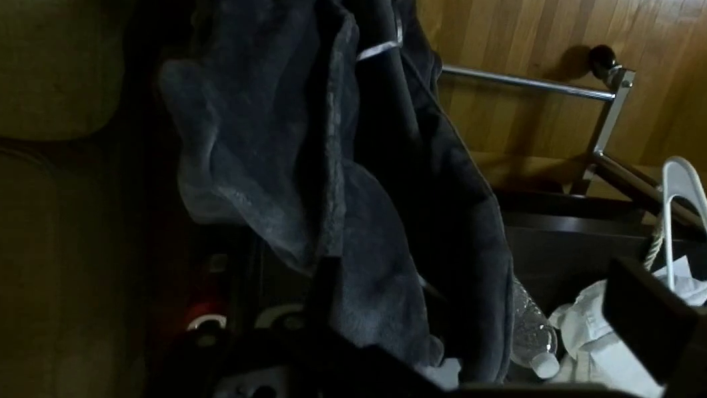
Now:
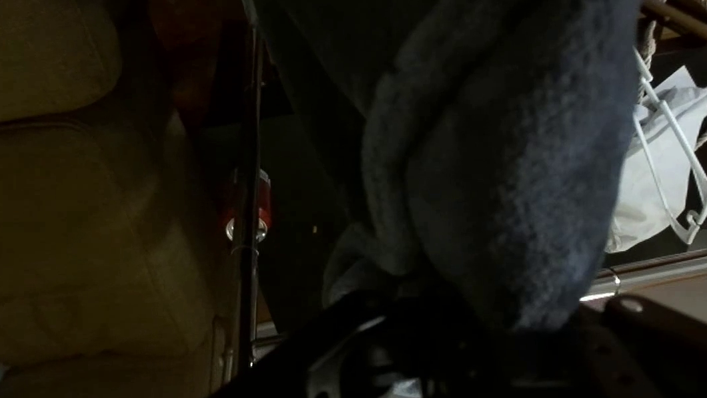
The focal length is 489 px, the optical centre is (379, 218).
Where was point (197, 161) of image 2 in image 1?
[148, 236]
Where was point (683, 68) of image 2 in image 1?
[684, 258]
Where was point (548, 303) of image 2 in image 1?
on the gripper
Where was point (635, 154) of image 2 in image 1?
hidden
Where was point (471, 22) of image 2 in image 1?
moved
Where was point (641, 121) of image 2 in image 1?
hidden
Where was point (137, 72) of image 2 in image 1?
[125, 122]
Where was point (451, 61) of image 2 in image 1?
moved
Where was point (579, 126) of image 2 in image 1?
moved
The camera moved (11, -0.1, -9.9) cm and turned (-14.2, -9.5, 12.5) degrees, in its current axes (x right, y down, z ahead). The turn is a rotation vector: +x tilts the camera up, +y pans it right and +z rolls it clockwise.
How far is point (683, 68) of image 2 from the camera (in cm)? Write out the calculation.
In image 1: (684, 258)
Lens distortion: small
Corrected for the turn = (684, 258) rotated by (14.2, 9.5, -12.5) degrees = (810, 45)
Disparity in x = 810 - 683 = 127 px
Pixels from centre = 810 - 379 = 431 px
Depth = (focal length * move right - pixels from centre * move ahead) / disparity = (489 * 11 - 431 * (-9.9)) / 127 = (5379 - (-4266.9)) / 127 = 9645.9 / 127 = 76.0 cm
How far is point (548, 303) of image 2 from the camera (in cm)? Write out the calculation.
In image 1: it moves with the camera, so can't triangulate
Depth ≈ 10.4 cm
